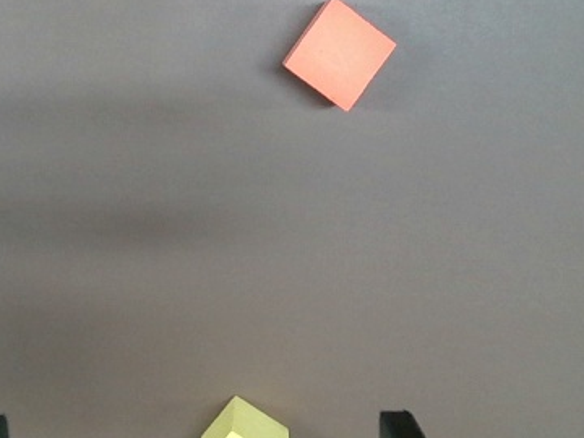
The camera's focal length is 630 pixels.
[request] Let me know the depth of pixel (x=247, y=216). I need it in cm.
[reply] Roughly 55.9 centimetres from the viewpoint.
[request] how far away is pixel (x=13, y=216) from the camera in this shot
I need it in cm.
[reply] It's 55.0 centimetres away.
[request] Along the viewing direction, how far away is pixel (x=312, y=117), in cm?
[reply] Its depth is about 53.7 centimetres.
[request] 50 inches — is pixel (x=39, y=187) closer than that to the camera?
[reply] yes
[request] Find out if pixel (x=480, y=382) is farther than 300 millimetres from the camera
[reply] yes
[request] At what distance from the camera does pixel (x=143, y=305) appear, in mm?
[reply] 579 millimetres from the camera.
